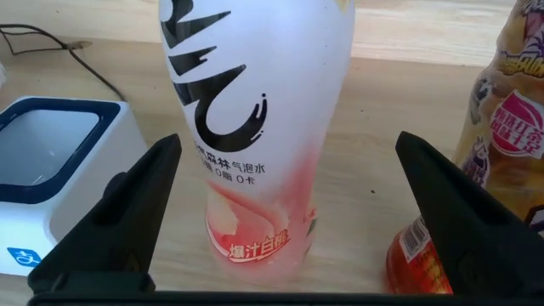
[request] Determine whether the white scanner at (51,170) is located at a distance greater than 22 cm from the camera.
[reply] No
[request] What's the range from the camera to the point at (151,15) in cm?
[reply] 46.9 cm
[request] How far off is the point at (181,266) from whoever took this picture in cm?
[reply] 17.6 cm
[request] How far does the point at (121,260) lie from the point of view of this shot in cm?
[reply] 7.0 cm
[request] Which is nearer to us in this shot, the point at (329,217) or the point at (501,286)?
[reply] The point at (501,286)
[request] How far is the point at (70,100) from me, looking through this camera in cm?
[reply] 20.6 cm
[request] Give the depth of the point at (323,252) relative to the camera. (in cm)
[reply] 18.4 cm
